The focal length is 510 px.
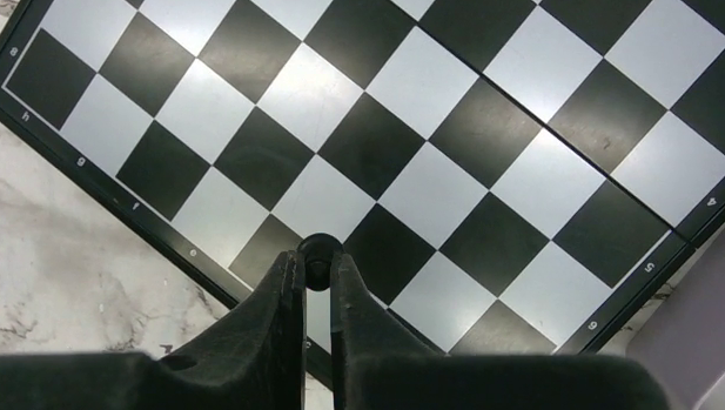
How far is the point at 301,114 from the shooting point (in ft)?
0.674

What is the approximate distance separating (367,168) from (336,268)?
85 millimetres

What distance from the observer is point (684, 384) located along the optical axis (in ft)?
0.616

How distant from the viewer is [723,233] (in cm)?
21.1

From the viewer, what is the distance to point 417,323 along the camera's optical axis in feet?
0.706

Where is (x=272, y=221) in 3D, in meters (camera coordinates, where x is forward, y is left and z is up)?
(0.213, 0.038, -0.007)

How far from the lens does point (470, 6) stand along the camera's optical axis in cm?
19.4

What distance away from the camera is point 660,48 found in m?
0.192

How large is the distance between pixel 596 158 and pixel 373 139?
0.086 meters

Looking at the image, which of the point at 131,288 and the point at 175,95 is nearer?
the point at 175,95

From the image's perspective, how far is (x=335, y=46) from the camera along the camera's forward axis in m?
0.200

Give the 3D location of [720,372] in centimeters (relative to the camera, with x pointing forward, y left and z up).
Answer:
(17.6, -12.0, -5.6)

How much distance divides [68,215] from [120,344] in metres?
0.068

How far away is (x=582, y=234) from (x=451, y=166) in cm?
5.8

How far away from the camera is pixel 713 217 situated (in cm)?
20.0

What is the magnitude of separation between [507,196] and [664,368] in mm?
88

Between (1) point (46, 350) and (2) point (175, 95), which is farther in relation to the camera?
(1) point (46, 350)

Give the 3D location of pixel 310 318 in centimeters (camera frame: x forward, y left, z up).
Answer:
(21.9, 2.3, -4.9)

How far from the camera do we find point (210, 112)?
208mm

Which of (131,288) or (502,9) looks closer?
(502,9)

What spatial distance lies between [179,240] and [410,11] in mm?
135
